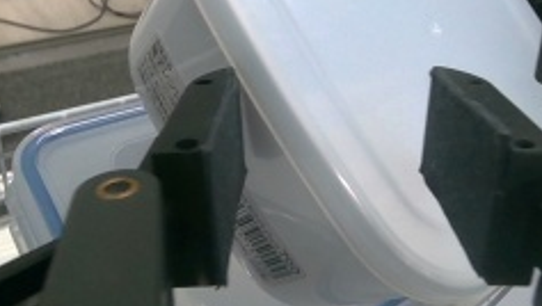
Operator: depth check: the spot at pixel [515, 300] vs the spot at pixel [72, 94], which is farther
Robot: spot at pixel [72, 94]
Operator: Would you say the spot at pixel [412, 3] is behind the spot at pixel [165, 160], depth-wise, from the camera's view? Answer yes or no.
Robot: Yes
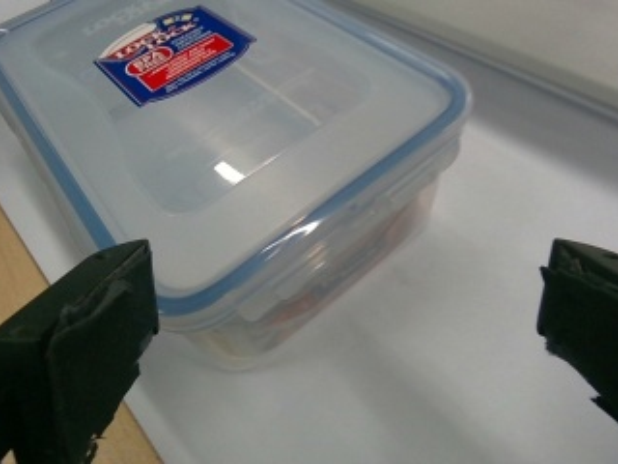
Operator: depth check: the spot at pixel [41, 232] vs the spot at pixel [186, 430], which is farther
Robot: spot at pixel [41, 232]
Operator: Would you say the spot at pixel [574, 33] is behind the spot at pixel [167, 64], depth-wise, from the camera's view? Answer yes or no.
Robot: Yes
